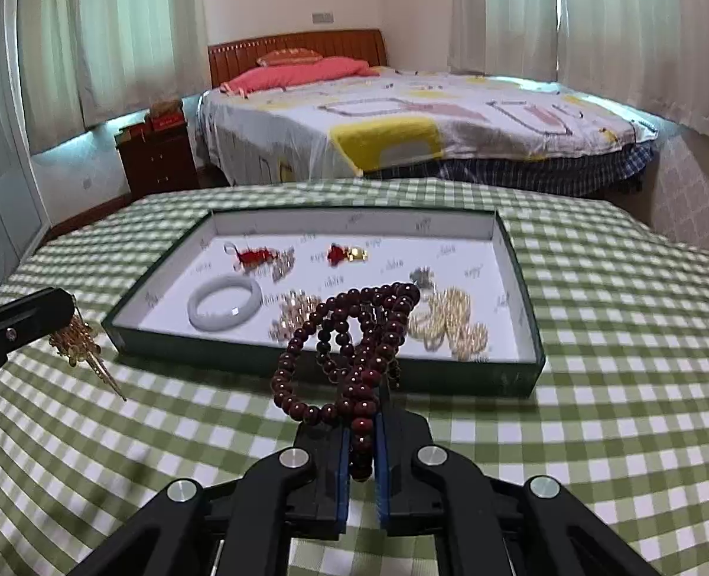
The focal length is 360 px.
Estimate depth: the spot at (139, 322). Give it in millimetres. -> 289 millimetres
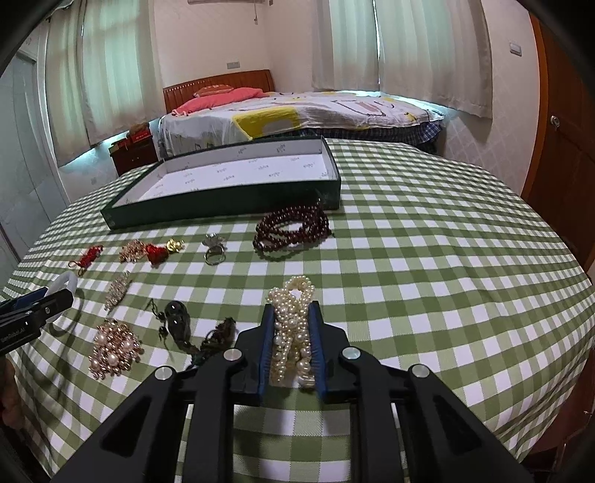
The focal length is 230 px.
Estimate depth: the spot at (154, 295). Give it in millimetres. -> 164 millimetres
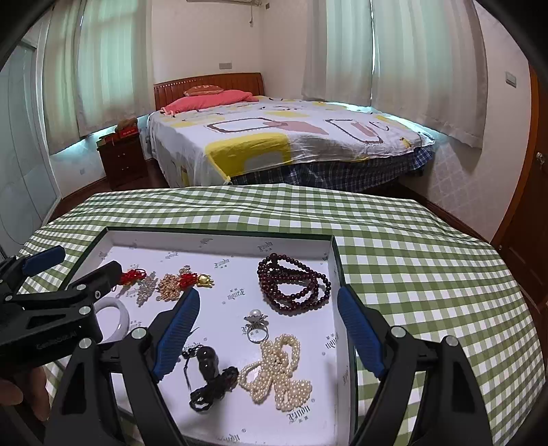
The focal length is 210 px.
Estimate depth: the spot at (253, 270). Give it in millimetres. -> 233 millimetres
